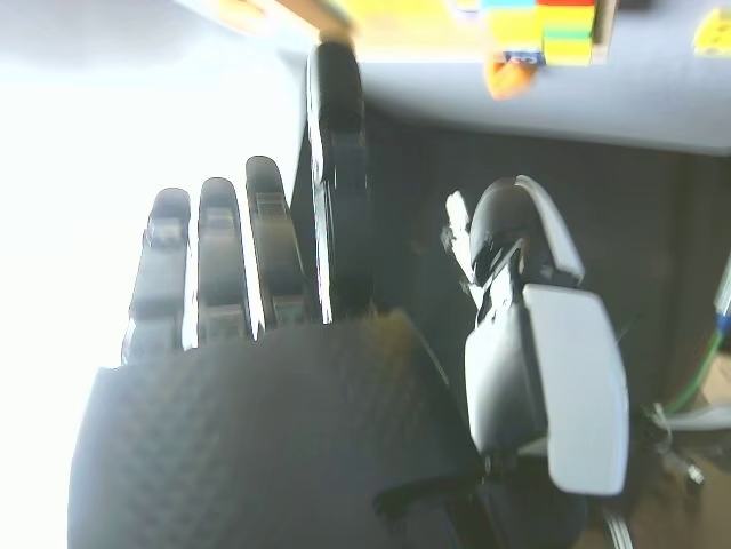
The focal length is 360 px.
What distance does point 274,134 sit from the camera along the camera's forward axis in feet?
1.74

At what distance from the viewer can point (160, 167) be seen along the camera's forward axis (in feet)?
1.46

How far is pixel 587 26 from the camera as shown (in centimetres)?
21.0

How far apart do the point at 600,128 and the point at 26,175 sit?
2.597 ft

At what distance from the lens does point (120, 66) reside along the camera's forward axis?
38.6cm

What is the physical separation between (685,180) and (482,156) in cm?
39.2

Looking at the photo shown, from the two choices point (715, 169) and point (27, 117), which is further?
point (715, 169)

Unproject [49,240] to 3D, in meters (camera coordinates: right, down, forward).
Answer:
(-0.360, -0.049, 0.391)

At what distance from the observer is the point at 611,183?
27.57 inches

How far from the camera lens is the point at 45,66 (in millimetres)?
344

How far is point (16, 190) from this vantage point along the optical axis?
36.0 centimetres

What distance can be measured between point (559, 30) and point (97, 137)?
1.511 feet

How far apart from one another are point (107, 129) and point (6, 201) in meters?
0.13

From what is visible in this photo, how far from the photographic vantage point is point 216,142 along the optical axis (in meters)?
0.48

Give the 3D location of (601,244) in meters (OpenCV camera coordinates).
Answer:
(0.480, -0.084, 0.735)

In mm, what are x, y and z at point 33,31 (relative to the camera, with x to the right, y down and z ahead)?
(-326, -246, 329)

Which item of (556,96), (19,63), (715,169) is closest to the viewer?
(19,63)

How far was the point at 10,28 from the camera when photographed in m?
0.32

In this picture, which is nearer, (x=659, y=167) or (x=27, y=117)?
(x=27, y=117)

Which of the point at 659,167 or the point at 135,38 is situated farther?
the point at 659,167

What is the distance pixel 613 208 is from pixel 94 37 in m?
0.86

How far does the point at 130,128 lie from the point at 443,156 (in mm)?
592

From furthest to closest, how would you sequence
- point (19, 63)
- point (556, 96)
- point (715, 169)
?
point (715, 169) > point (556, 96) > point (19, 63)
